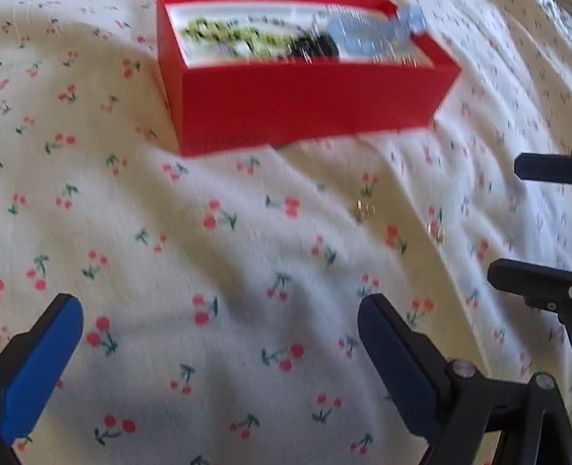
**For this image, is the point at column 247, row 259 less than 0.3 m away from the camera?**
yes

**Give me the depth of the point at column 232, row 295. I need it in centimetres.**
Close to 14.6 cm.

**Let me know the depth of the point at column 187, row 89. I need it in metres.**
Depth: 0.129 m.

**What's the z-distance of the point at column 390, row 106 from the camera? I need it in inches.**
Estimated at 7.6 in.

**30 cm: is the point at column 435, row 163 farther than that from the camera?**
no

